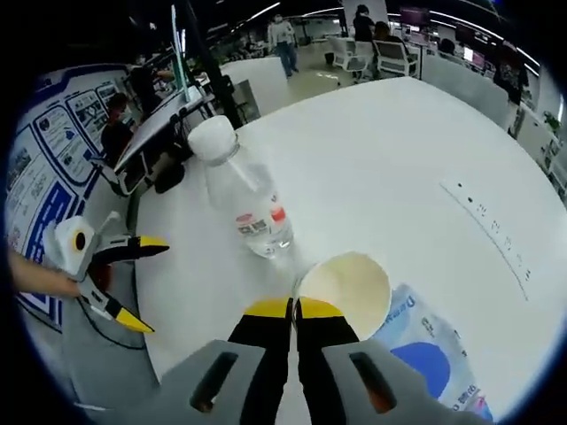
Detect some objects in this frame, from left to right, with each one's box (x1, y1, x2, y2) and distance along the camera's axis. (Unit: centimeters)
- clear plastic bottle: [188, 115, 293, 258], 13.2 cm
- white paper cup: [299, 252, 392, 340], 11.2 cm

